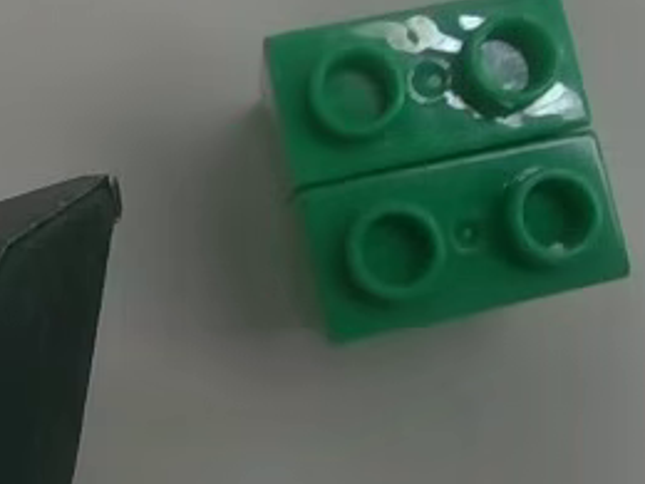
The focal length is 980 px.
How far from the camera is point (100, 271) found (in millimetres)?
98

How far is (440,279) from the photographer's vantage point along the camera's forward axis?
0.366ft

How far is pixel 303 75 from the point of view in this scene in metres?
0.111

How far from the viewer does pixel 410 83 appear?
0.367 feet

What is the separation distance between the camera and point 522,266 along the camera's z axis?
0.112m

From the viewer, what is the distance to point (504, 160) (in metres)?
0.112

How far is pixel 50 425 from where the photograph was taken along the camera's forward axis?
8.2 centimetres

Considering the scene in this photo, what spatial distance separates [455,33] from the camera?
0.369 feet
